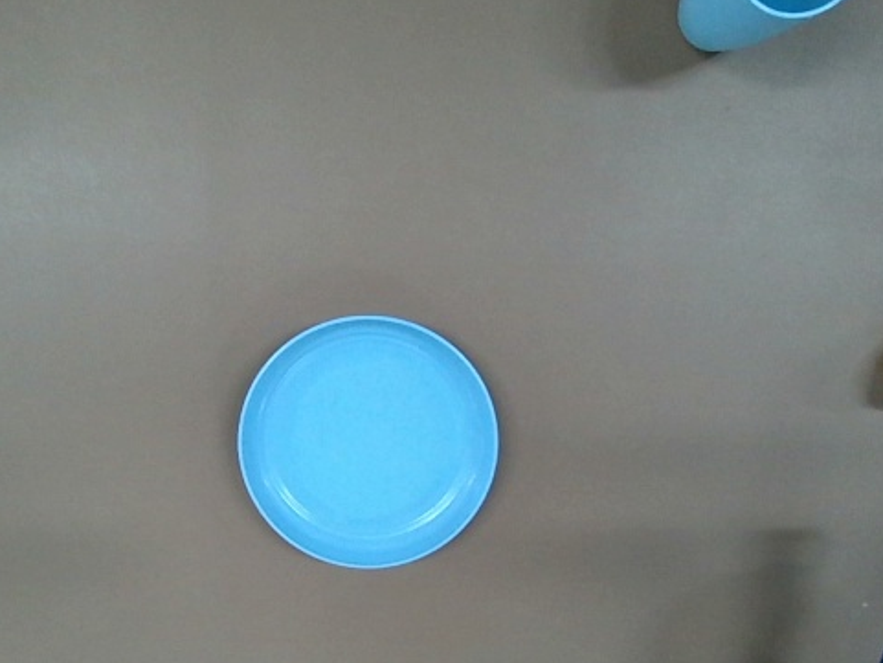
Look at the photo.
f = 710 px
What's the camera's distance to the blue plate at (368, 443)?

It's roughly 56.3 centimeters from the lens.

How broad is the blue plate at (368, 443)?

Best guess: 20.3 centimeters.

